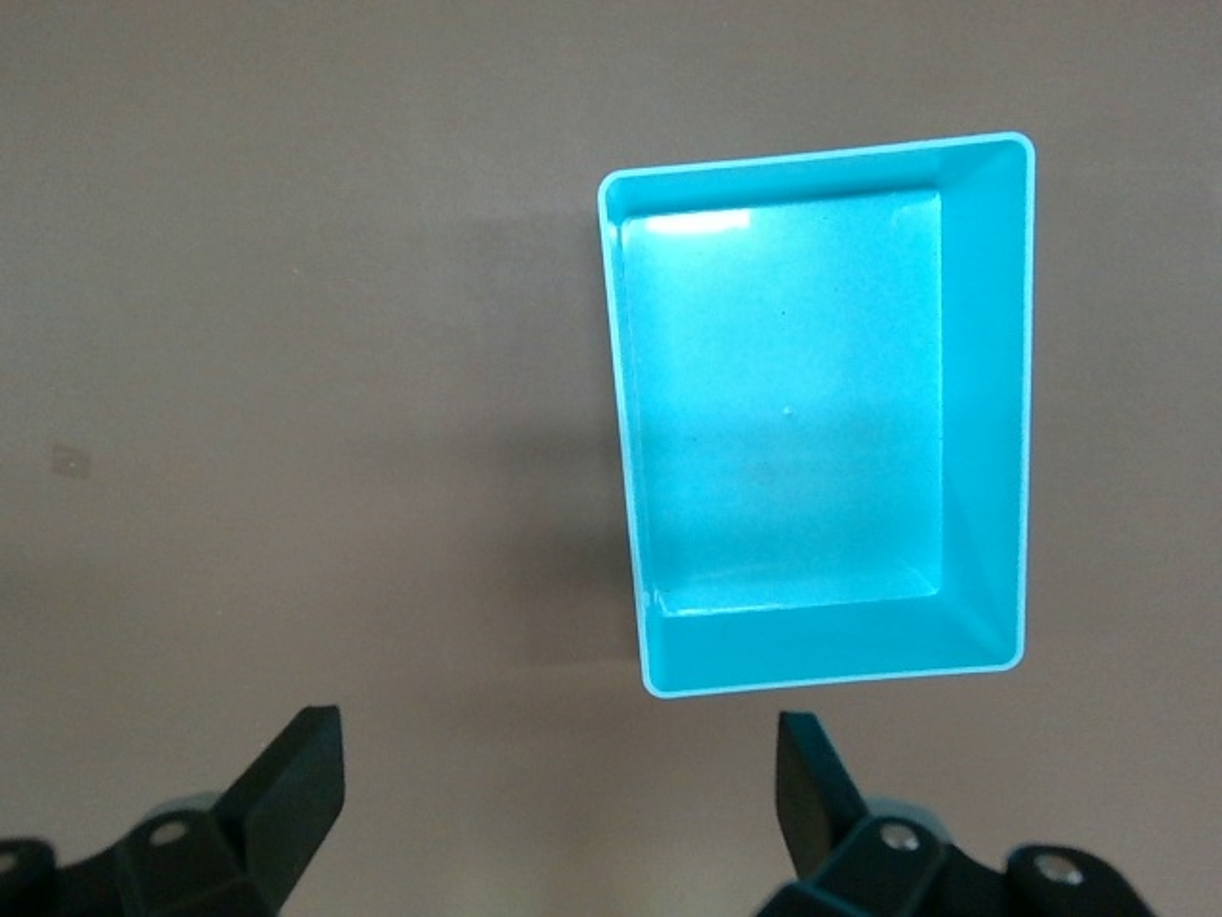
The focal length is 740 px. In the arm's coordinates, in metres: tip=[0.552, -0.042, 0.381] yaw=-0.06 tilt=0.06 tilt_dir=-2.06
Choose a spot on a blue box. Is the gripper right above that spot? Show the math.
Blue box: pixel (821, 310)
Spot straight below the gripper: (609, 452)
Gap right in the picture ~ 0.150 m
Gap up in the picture ~ 0.101 m
Picture right, in the arm's axes = (cos(yaw), sin(yaw)) = (cos(-0.06), sin(-0.06)) = (0.998, -0.060)
Picture up, in the arm's axes = (-sin(yaw), cos(yaw)) = (0.060, 0.998)
Move = gap right * picture right + gap up * picture up = 0.150 * (0.998, -0.060) + 0.101 * (0.060, 0.998) = (0.156, 0.092) m
Goal = tip + move = (0.552, -0.042) + (0.156, 0.092) = (0.708, 0.050) m
Length of the move = sqrt(0.156**2 + 0.092**2) = 0.181 m
Lined up (within 0.02 m)? 0.181 >= 0.02, so no
